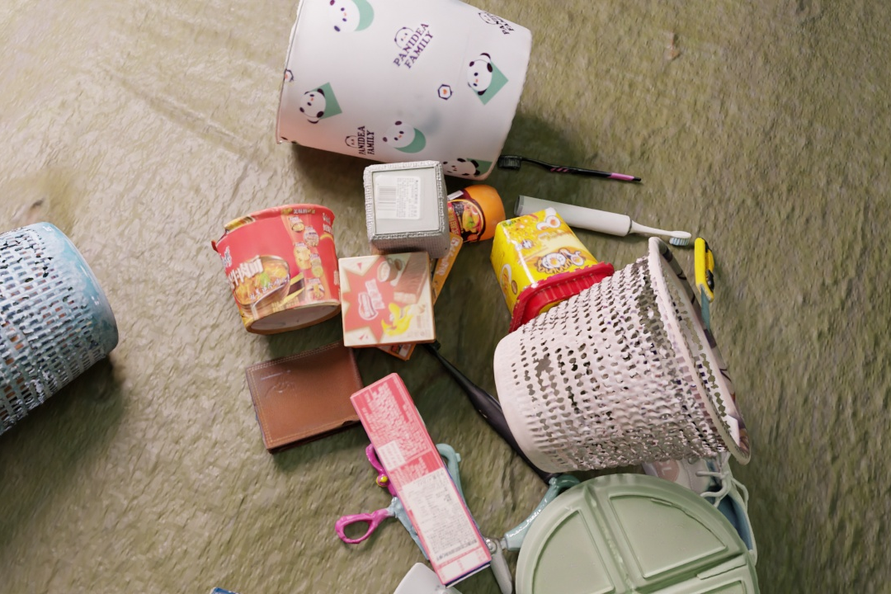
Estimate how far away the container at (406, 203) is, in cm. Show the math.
Opposite edges: (431, 160), (431, 258)
True size ≈ 10.3 cm
Size in the image = 258 − 160 = 98 px
Focal length ≈ 760 px
Distance = focal length × true size ÷ size in the image = 760 × 10.3 ÷ 98 = 79.9 cm
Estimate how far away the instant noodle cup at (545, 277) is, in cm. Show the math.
Opposite edges: (508, 330), (613, 269)
True size ≈ 13.9 cm
Size in the image = √((613 − 508)² + (330 − 269)²) = 121 px
Distance = focal length × true size ÷ size in the image = 760 × 13.9 ÷ 121 = 87.3 cm
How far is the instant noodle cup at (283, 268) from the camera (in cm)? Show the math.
Opposite edges: (276, 206), (276, 333)
True size ≈ 13.8 cm
Size in the image = 333 − 206 = 127 px
Distance = focal length × true size ÷ size in the image = 760 × 13.8 ÷ 127 = 82.6 cm
